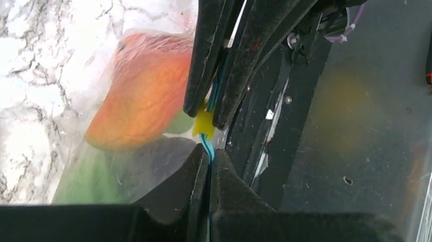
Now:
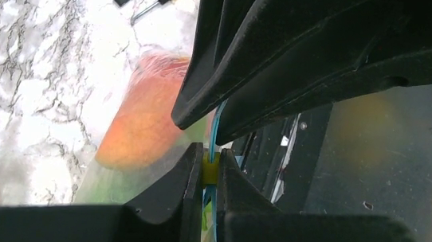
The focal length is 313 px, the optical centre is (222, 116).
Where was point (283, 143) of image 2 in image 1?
[268, 117]
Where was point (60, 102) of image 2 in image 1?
[38, 63]
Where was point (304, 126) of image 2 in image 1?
[289, 100]
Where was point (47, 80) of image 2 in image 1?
[23, 40]
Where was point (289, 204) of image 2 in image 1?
[273, 177]
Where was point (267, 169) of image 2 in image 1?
[252, 141]
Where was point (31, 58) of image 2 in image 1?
[5, 14]
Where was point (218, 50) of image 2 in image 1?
moved
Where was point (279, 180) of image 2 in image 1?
[263, 153]
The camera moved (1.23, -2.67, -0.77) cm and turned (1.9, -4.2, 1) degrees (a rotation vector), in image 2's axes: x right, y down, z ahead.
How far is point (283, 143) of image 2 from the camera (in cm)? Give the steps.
Same point in image 1: (268, 117)
Lens distortion: small
With the camera's turn undone = (268, 117) rotated by (-1.9, 4.2, -1) degrees = (292, 126)
Disparity in y = 126 - 143 = -17 px
Pixels from centre = 126 - 116 = 10 px
Depth = (focal length * move down - pixels from centre * move ahead) / disparity = (313 * (-2.67) - 10 * (-0.77)) / (-17) = (-835.71 - (-7.7)) / (-17) = -828.01 / (-17) = 48.7 cm
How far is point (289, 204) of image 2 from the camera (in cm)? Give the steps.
Same point in image 1: (273, 177)
Lens distortion: small
With the camera's turn undone = (273, 177) rotated by (-1.9, 4.2, -1) degrees = (299, 188)
Disparity in y = 188 - 204 = -16 px
Pixels from centre = 188 - 116 = 72 px
Depth = (focal length * move down - pixels from centre * move ahead) / disparity = (313 * (-2.67) - 72 * (-0.77)) / (-16) = (-835.71 - (-55.44)) / (-16) = -780.27 / (-16) = 48.8 cm
